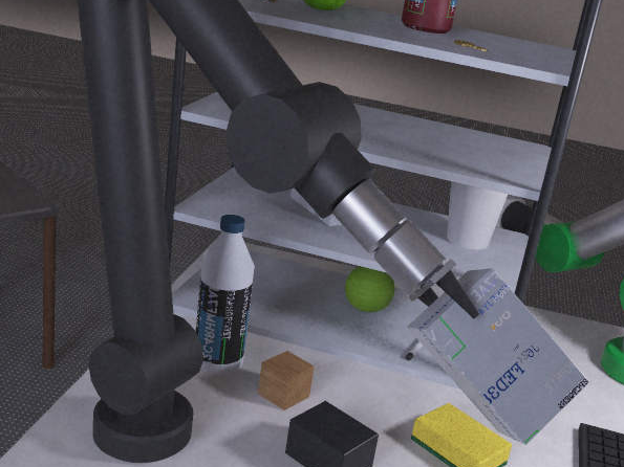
Ranking the cup near 473,215 and the box near 499,356 by depth, the farther comes out as the cup.
The distance between the camera and the surface at 177,272 comes out to 282.9 cm.
The real-world distance between the sponge near 461,442 and the surface at 6,274 is approximately 203.9 cm.
Between the surface at 485,37 and the sponge near 461,442, the nearer to the camera turns out to be the sponge near 461,442.
Looking at the surface at 66,361 and the bottle near 224,298, what sits nearer the lens is the bottle near 224,298.
The surface at 171,445 appears at a camera distance of 92.2 cm.
From where the picture was taken, the surface at 6,274 is about 266.3 cm away.
